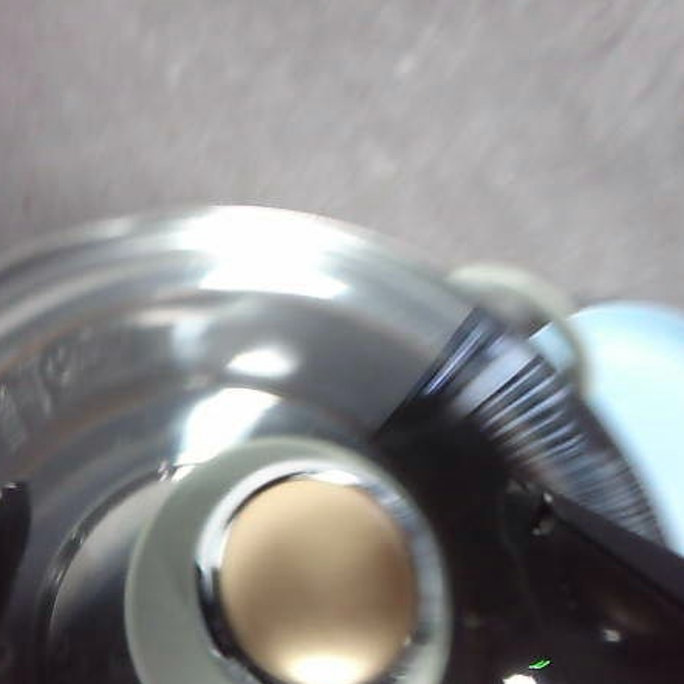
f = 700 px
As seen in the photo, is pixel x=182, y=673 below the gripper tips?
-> yes
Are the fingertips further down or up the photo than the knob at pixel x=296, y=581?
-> up
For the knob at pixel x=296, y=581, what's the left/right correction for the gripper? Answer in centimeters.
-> right 0.5 centimetres
